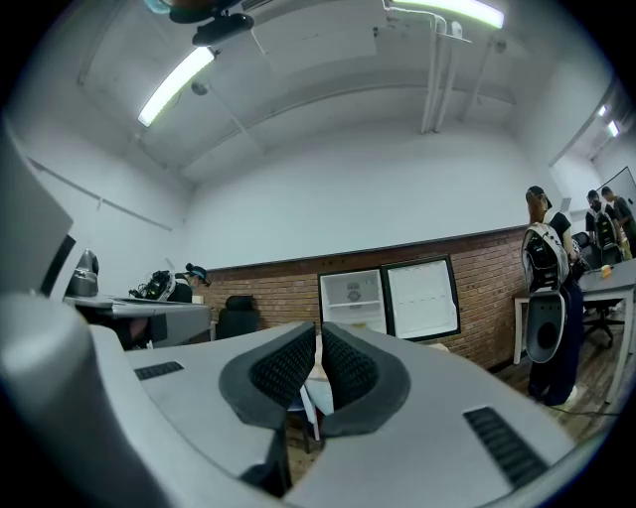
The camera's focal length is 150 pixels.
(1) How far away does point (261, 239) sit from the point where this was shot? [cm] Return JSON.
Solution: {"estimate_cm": 158.6}
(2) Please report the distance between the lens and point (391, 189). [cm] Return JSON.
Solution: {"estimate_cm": 132.7}
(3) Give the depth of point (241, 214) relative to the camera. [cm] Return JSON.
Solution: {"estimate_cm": 176.6}
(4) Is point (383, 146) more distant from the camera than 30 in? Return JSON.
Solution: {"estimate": true}
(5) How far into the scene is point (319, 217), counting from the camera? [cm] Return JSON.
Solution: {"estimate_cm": 145.8}
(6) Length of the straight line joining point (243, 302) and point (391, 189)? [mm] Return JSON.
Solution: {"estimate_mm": 1891}
